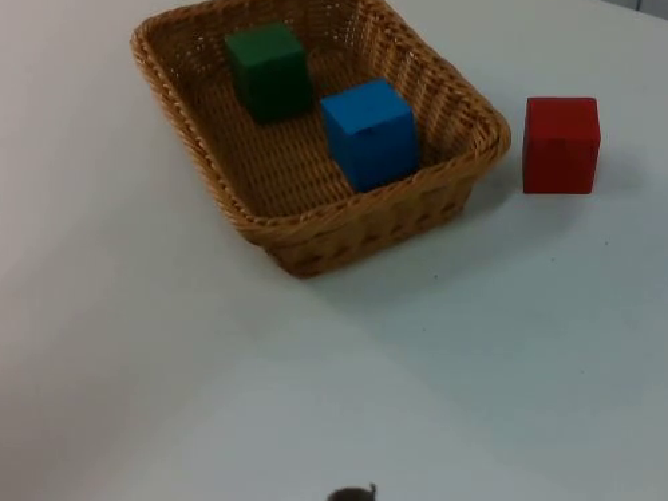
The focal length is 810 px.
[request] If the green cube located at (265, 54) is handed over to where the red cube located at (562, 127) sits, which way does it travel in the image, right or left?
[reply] right
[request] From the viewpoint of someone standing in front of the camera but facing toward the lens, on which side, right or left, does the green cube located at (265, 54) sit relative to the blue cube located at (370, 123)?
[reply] right
